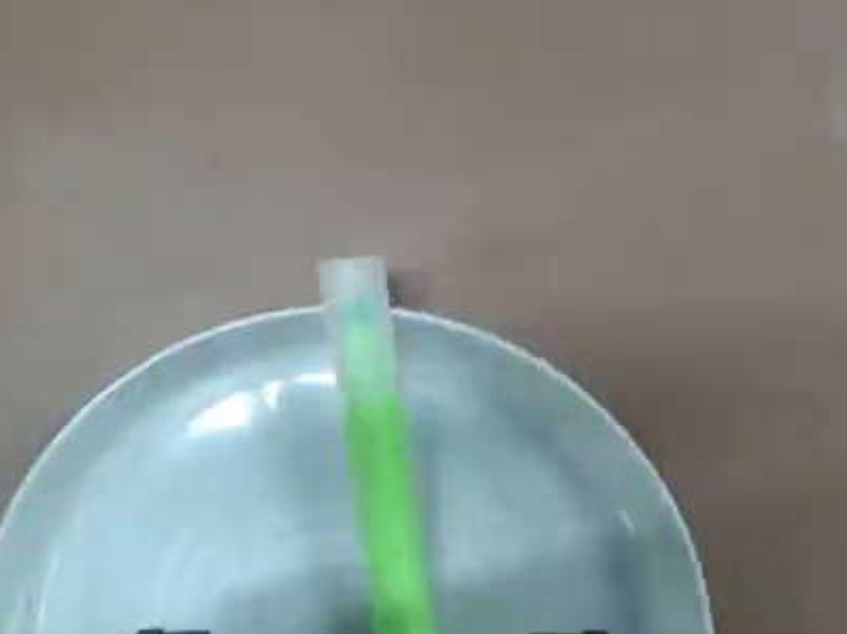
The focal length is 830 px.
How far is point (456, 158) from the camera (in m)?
0.22
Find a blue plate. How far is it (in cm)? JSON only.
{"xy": [339, 584], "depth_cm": 21.8}
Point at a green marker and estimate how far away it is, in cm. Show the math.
Position in the image: (386, 520)
Endpoints: (355, 519), (420, 509)
Size in pixels = sqrt((420 - 355)**2 + (519 - 509)**2) = 66 px
Physical size ~ 1.7 cm
Distance from the camera = focal length * physical size / size in pixels = 830 * 1.7 / 66 = 21.4 cm
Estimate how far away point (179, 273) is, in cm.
21.9
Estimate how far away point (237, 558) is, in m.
0.22
